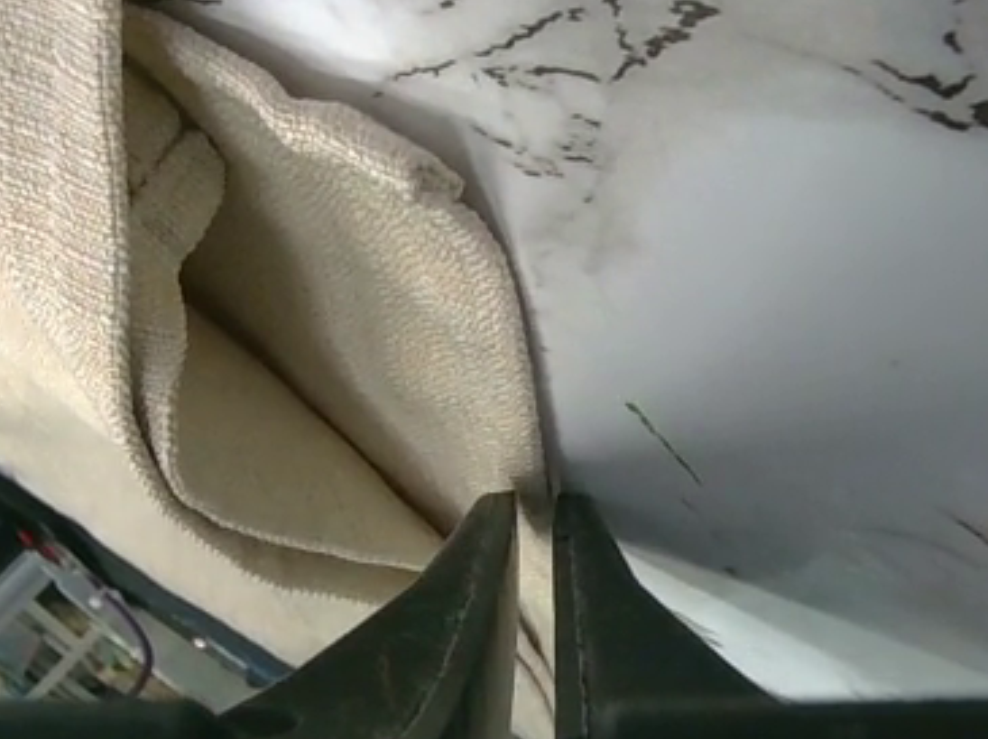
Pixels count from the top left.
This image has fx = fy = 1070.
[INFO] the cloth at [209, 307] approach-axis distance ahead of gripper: 3.7 centimetres.
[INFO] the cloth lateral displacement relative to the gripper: Left: 5.3 centimetres.
